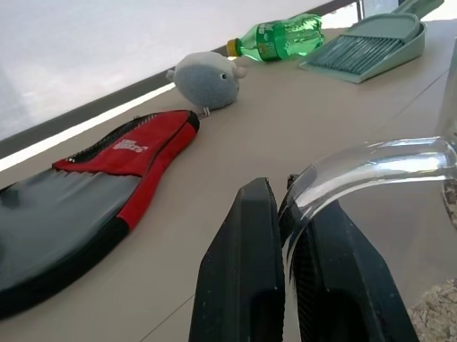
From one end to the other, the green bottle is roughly 14.2 cm.
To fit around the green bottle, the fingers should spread 6.0 cm.
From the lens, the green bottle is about 54.8 cm away.
